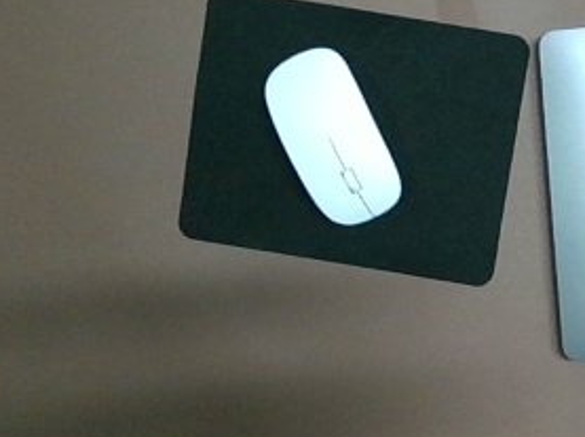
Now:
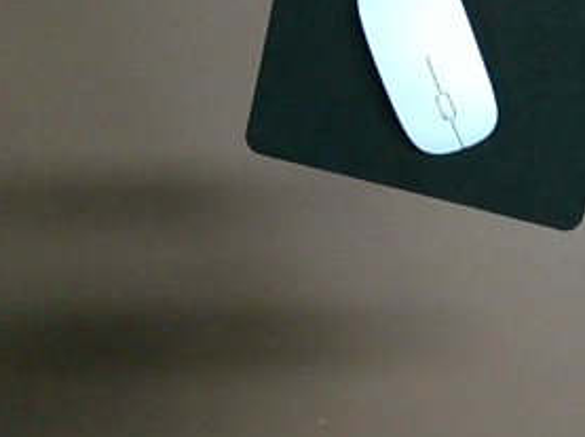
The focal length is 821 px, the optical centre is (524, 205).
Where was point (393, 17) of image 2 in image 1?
[298, 106]
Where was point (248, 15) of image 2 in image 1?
[171, 115]
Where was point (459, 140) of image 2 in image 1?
[368, 210]
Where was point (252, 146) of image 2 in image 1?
[185, 233]
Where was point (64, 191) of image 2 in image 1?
[20, 288]
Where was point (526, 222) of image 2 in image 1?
[441, 281]
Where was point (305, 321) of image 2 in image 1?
[246, 391]
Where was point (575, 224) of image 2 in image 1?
[487, 279]
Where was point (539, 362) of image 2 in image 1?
[468, 412]
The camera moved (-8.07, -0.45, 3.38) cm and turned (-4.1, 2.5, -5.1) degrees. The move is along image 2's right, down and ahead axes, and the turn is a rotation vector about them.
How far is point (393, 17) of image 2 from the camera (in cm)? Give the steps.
Same point in image 1: (298, 106)
Lens distortion: small
Corrected for the turn = (298, 106) rotated by (4.1, -2.5, 5.1) degrees = (269, 22)
Shift in x = 269 - 393 = -124 px
Pixels from centre = 269 - 524 = -255 px
Depth = (focal length * move right - pixels from centre * move ahead) / shift = (821 * (-8.07) - (-255) * 3.38) / (-124) = (-6625.47 - (-861.9)) / (-124) = -5763.57 / (-124) = 46.5 cm
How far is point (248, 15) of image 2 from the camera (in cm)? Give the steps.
Same point in image 1: (171, 115)
Lens distortion: small
Corrected for the turn = (171, 115) rotated by (4.1, -2.5, 5.1) degrees = (136, 19)
Shift in x = 136 - 248 = -112 px
Pixels from centre = 136 - 524 = -388 px
Depth = (focal length * move right - pixels from centre * move ahead) / shift = (821 * (-8.07) - (-388) * 3.38) / (-112) = (-6625.47 - (-1311.44)) / (-112) = -5314.03 / (-112) = 47.4 cm
